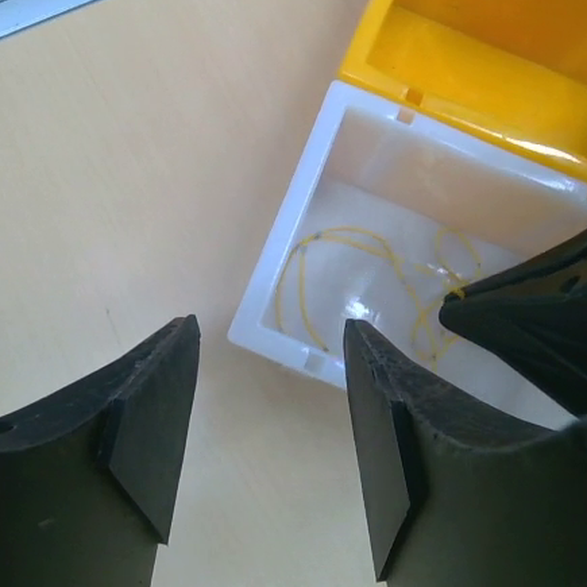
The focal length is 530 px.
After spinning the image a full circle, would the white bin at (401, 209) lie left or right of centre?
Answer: right
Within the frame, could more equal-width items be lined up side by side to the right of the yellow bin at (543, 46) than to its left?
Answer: no
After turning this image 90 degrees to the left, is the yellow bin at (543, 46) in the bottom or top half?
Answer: top
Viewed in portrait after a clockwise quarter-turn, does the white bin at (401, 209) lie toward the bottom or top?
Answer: bottom
